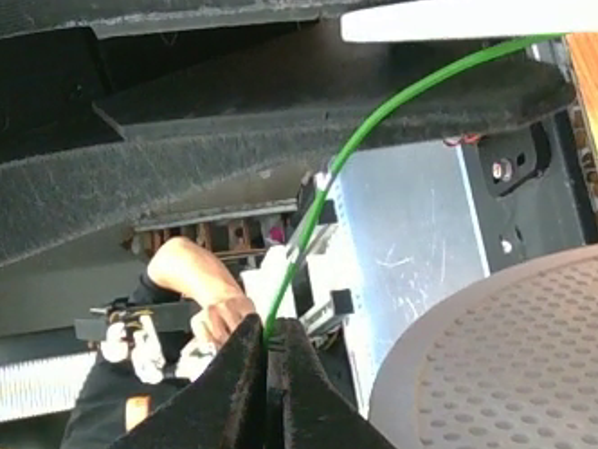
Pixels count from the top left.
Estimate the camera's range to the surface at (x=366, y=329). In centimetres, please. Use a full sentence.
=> The range from the camera to the surface at (x=366, y=329) is 87.4 centimetres.
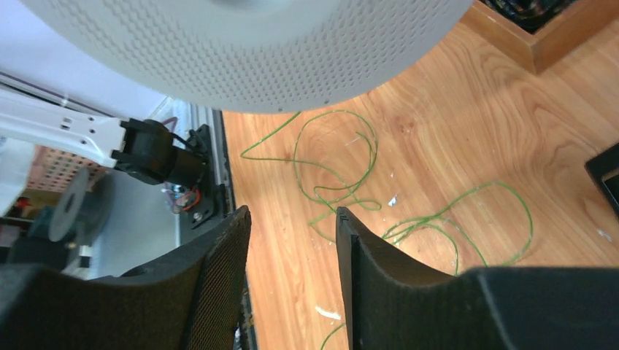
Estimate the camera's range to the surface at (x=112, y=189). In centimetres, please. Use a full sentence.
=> The range from the camera to the surface at (x=112, y=189) is 84.1 centimetres.
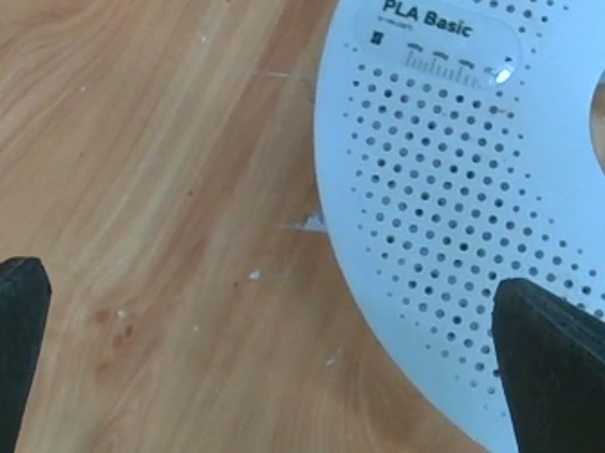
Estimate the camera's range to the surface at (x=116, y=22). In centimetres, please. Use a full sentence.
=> The range from the camera to the surface at (x=116, y=22) is 29.1 centimetres.
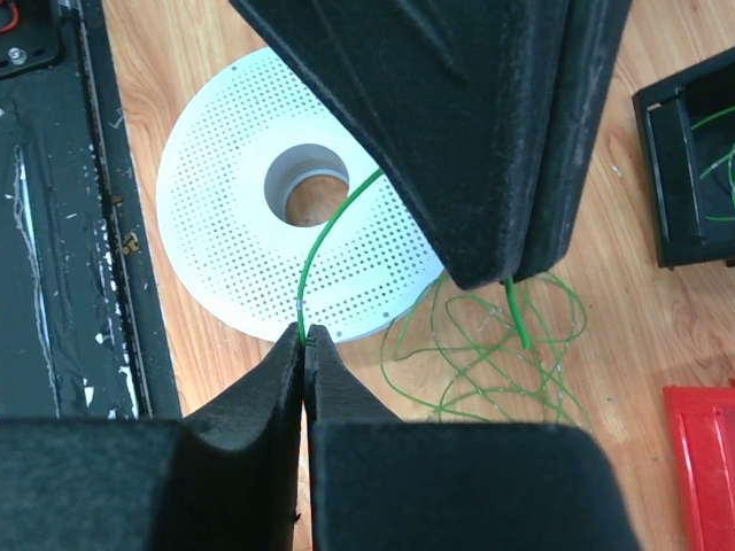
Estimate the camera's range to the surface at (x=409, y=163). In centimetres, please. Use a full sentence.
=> The range from the camera to the surface at (x=409, y=163) is 8.7 centimetres.
